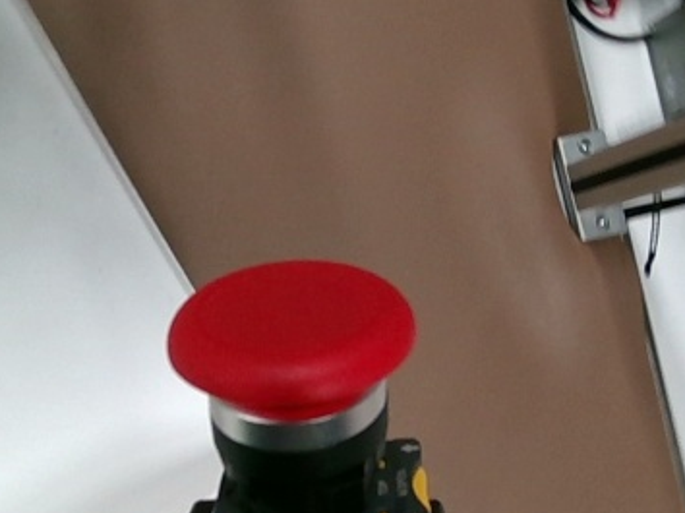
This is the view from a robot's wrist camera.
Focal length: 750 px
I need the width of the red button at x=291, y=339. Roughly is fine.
My estimate is 4 centimetres.

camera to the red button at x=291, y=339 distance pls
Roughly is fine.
Looks like 11 centimetres.

